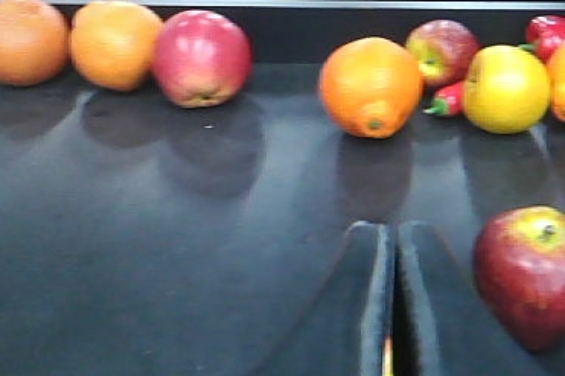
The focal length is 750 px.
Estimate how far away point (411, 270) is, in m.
0.100
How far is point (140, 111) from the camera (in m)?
0.772
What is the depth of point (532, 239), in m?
0.444
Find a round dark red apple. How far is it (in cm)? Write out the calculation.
Position in the image: (203, 50)
Edges: (154, 58), (252, 58)
Span in the image = 252 − 154 = 98 px
Physical span ≈ 9.5 cm
Depth = focal length × physical span ÷ span in the image = 750 × 9.5 ÷ 98 = 72.7 cm
